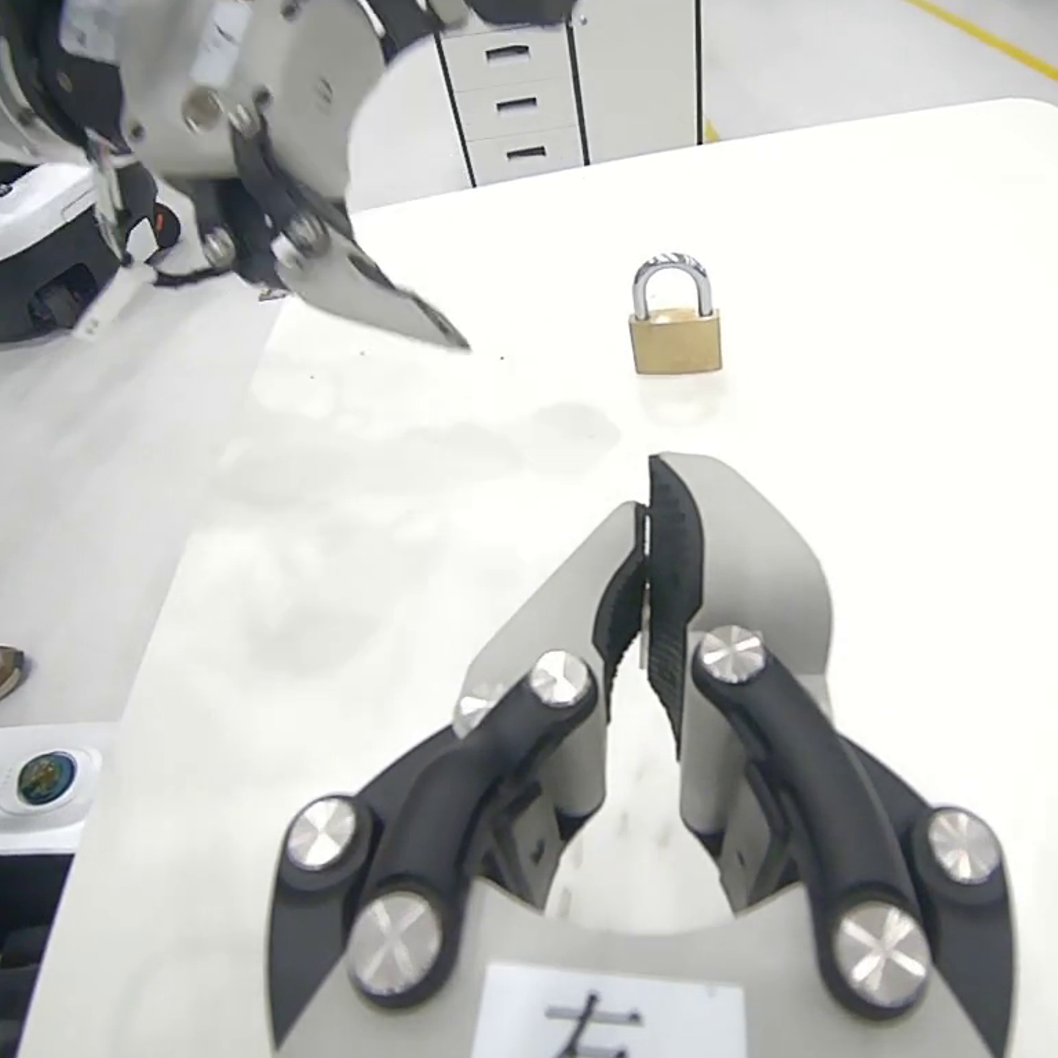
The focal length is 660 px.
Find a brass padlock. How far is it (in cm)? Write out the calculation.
Position in the image: (675, 342)
Opposite edges: (633, 316), (714, 311)
Size in pixels = √((714 − 633)² + (316 − 311)²) = 81 px
Actual size ≈ 3.9 cm
Distance from the camera = focal length × actual size ÷ size in pixels = 660 × 3.9 ÷ 81 = 31.8 cm
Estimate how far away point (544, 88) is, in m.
1.819
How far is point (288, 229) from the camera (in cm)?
17.9
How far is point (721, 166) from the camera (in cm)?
49.9
